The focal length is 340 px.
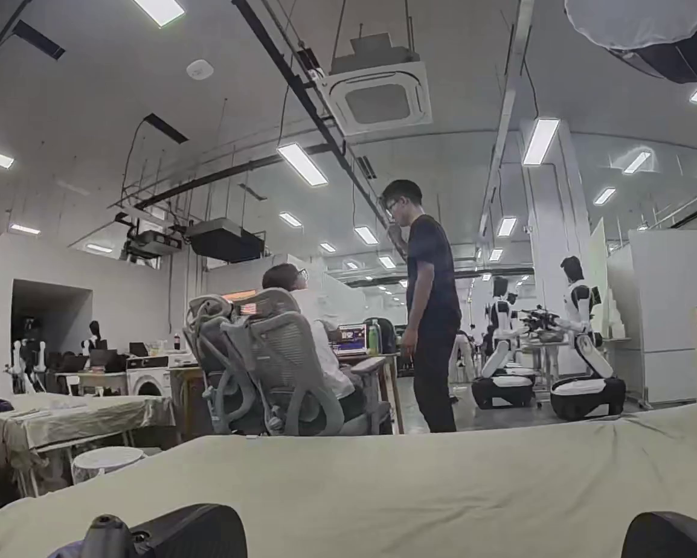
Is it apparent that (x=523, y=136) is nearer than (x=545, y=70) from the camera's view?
No

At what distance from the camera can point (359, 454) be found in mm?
872

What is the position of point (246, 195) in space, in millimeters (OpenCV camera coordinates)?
(-2404, -1953, 7834)

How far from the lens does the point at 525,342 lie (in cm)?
356.2

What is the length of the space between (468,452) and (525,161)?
4.881m

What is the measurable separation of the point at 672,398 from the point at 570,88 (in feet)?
17.219

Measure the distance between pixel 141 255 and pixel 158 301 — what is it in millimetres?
1138

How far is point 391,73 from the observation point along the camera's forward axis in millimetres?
2930

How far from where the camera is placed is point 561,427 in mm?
854

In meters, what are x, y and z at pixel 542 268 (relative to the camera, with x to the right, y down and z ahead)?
(3.403, -0.299, 5.472)

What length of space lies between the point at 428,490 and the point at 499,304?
3374mm

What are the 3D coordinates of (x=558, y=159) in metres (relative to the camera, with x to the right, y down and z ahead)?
(3.863, -2.535, 5.666)

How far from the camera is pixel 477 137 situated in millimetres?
6350

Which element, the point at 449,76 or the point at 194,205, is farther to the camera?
the point at 194,205

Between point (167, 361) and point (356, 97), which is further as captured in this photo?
point (356, 97)

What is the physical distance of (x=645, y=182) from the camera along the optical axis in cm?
548.5

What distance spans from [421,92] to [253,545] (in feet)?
11.956

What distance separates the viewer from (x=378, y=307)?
8216mm

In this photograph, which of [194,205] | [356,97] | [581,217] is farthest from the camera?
[194,205]

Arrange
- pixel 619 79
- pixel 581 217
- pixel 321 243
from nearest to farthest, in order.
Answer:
pixel 619 79
pixel 581 217
pixel 321 243

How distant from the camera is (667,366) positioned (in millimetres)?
2116

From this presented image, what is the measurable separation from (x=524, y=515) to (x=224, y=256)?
7.901 meters

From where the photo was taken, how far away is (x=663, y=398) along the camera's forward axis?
206.6 cm
